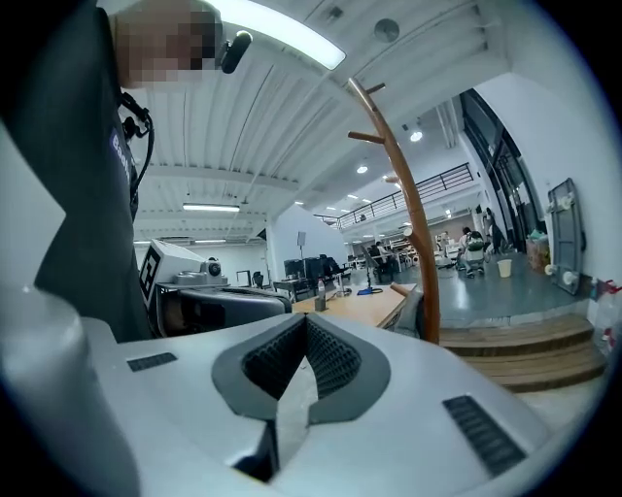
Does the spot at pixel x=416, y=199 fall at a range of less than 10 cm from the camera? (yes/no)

no

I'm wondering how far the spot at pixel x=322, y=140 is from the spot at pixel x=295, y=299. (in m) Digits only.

2.870

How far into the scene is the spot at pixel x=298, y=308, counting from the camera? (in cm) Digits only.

141.2

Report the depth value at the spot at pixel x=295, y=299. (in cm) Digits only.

282.4

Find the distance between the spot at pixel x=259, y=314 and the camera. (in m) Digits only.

0.095

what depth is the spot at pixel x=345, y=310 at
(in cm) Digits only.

109.9

